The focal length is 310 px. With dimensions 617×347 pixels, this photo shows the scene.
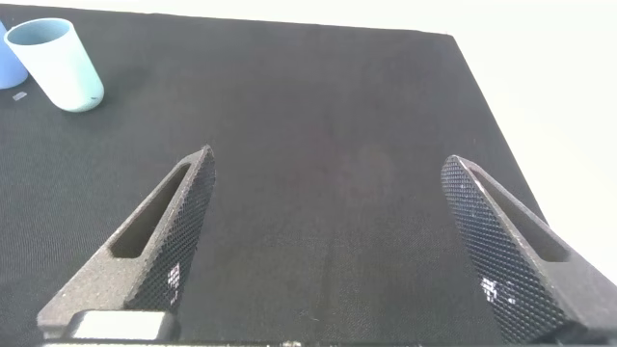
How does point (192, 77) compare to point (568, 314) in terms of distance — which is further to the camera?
point (192, 77)

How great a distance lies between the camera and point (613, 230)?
37.9 centimetres

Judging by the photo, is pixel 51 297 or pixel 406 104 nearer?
pixel 51 297

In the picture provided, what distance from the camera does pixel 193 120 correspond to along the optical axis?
0.441 meters

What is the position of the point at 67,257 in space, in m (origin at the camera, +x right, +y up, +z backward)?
(-0.237, -0.080, -0.308)

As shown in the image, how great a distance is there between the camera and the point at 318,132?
43.7cm

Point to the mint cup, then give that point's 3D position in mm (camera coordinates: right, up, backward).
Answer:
(56, 65), at (-305, 137, -378)

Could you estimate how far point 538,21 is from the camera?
1.861ft

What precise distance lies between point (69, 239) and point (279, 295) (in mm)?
224

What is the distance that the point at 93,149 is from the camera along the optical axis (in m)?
0.397

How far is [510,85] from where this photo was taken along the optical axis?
1.794 ft

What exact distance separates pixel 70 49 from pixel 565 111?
72.5 centimetres

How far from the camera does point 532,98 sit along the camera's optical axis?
0.525m

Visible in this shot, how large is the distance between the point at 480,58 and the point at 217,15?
532mm

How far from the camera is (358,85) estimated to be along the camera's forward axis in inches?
20.07

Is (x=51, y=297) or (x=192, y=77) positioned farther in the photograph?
(x=192, y=77)

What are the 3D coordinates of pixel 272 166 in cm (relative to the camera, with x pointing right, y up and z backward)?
(-4.3, 1.4, -39.5)

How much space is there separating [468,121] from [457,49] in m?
0.220
